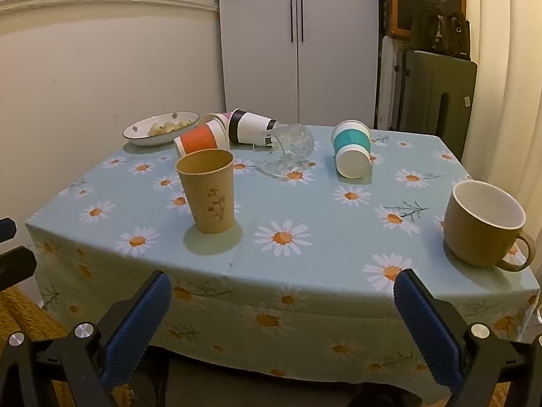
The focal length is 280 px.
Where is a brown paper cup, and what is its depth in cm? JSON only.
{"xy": [205, 181], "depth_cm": 29.2}
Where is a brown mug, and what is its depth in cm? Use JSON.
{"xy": [475, 220], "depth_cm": 22.9}
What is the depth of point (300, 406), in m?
0.48
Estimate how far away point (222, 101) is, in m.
1.87
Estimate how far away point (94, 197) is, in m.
0.42
